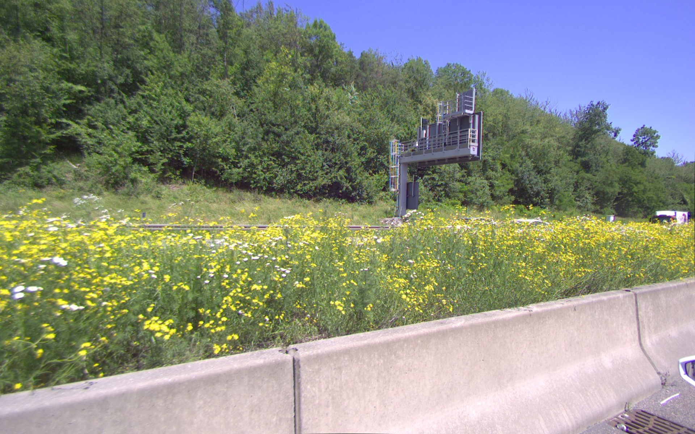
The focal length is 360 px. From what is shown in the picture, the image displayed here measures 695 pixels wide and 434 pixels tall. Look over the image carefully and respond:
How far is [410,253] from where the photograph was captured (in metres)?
3.62

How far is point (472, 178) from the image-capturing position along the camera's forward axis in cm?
4796

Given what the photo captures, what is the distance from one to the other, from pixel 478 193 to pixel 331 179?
21015 mm

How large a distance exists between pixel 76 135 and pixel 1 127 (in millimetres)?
5823

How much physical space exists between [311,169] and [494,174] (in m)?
30.1

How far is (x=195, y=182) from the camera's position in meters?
30.8

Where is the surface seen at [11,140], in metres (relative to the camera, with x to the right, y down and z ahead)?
(-21.74, -4.90, 22.85)

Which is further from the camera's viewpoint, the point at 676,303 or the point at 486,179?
the point at 486,179

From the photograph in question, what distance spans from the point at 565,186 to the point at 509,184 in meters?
16.6

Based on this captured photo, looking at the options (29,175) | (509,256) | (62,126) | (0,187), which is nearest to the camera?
(509,256)

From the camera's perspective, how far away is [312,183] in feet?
110

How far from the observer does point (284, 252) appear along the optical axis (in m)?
2.31

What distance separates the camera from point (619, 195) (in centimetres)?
7007

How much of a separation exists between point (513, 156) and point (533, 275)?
206 ft

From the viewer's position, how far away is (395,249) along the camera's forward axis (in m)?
3.43

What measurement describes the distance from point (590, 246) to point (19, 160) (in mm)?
31720

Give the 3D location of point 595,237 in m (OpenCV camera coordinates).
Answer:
(2.72, 0.19, 3.96)

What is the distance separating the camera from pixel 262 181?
3185 centimetres

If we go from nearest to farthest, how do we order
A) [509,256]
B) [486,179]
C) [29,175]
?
1. [509,256]
2. [29,175]
3. [486,179]

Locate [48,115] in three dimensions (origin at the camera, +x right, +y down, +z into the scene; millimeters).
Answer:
(-23611, -7827, 27887)

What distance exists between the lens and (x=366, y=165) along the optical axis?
39699mm

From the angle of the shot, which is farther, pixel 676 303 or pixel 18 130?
pixel 18 130

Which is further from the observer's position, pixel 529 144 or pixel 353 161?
pixel 529 144
